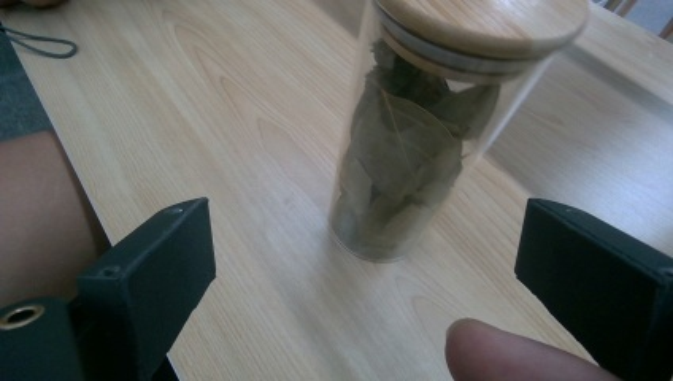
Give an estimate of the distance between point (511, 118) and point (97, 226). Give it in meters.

0.392 m

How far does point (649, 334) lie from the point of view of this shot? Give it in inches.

2.4 in

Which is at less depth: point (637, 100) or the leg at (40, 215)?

the leg at (40, 215)

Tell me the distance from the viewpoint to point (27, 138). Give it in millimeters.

296 mm

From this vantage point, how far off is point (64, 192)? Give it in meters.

0.267 m

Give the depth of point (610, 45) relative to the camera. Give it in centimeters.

45.7 cm

